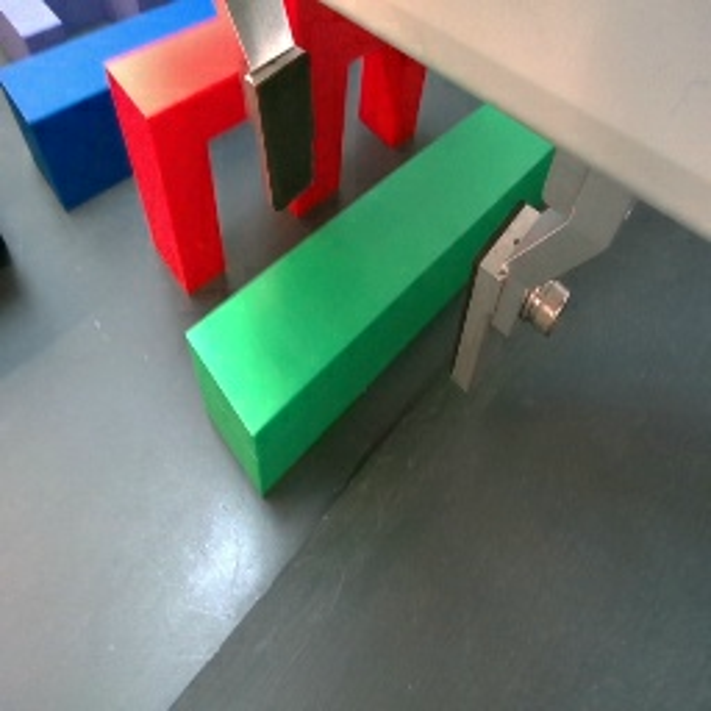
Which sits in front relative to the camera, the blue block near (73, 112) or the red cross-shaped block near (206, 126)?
The red cross-shaped block
